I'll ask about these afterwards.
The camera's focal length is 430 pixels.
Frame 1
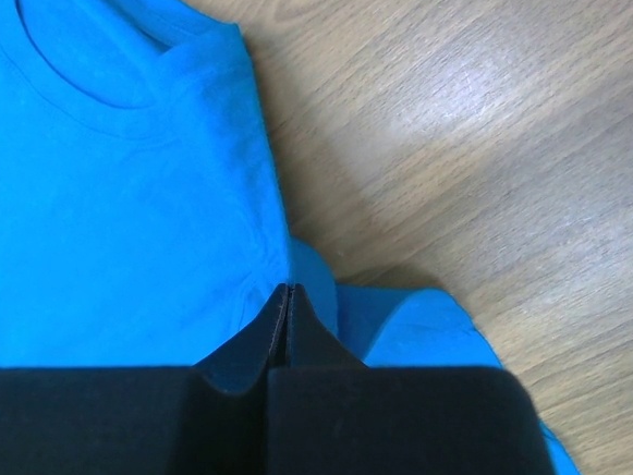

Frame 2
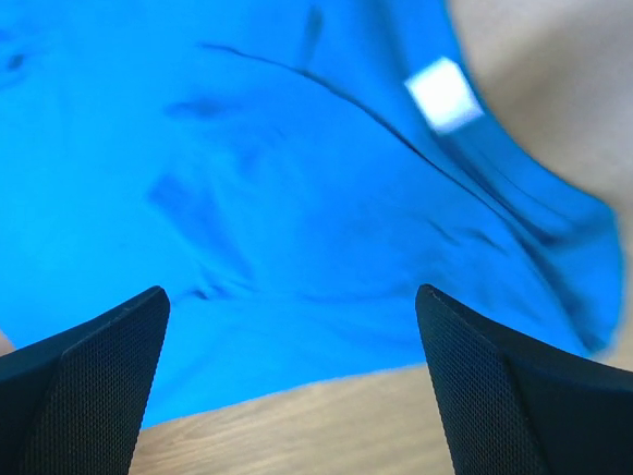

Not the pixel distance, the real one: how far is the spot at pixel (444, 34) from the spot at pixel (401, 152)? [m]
0.054 metres

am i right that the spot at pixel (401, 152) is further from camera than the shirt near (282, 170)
No

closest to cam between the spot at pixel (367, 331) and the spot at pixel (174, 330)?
The spot at pixel (367, 331)

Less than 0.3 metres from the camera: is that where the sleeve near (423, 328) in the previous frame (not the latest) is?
Yes

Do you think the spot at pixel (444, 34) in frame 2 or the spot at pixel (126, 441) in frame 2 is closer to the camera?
The spot at pixel (126, 441) in frame 2

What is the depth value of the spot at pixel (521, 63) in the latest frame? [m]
0.173 metres

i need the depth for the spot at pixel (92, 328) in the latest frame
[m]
0.102 metres

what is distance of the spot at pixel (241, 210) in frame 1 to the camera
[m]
0.197 metres

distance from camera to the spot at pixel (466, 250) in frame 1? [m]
0.193 metres

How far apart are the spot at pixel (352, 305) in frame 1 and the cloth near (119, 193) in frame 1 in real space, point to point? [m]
0.142 metres

